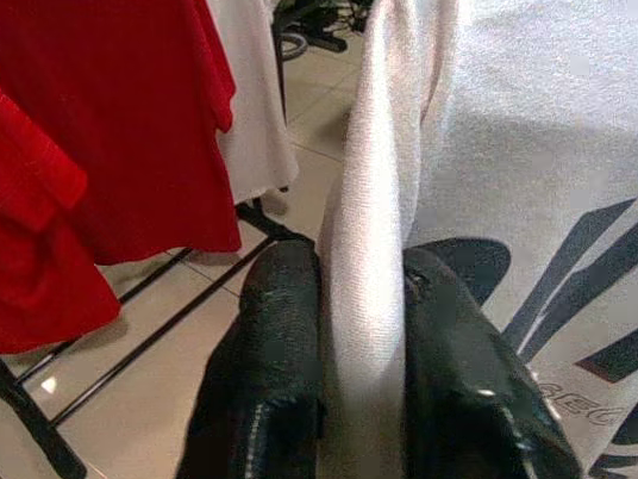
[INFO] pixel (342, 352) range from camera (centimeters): 7
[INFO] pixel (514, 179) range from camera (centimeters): 10
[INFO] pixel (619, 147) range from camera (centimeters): 10
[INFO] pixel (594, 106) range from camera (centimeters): 10
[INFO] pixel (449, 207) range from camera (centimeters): 11
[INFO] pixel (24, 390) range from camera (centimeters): 95
